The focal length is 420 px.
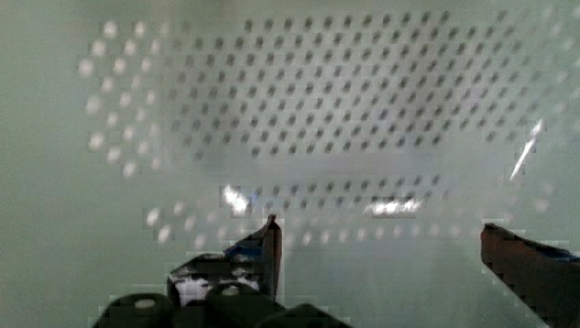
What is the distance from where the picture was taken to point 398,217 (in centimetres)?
21.5

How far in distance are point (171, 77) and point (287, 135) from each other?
0.06 metres

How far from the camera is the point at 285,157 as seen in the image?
21.0 centimetres

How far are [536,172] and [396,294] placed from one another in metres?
0.09

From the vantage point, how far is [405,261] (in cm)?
21.7

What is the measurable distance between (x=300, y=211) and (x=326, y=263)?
3.0cm

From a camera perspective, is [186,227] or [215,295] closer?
[215,295]

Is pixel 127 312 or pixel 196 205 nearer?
pixel 127 312

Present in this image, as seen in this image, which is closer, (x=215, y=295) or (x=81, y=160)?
(x=215, y=295)

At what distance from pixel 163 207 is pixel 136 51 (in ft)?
0.25

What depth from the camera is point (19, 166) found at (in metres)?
0.20

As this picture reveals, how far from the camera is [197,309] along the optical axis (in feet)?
0.34

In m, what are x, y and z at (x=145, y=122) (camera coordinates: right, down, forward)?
(-0.074, -0.018, 0.207)

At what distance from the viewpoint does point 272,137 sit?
0.21 metres

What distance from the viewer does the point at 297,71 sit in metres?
0.20

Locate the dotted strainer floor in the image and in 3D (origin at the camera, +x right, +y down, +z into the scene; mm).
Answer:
(308, 116), at (6, -21, 208)

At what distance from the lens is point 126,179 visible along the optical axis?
0.21 m

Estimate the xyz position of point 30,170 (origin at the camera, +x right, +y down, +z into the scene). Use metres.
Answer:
(-0.129, 0.005, 0.205)
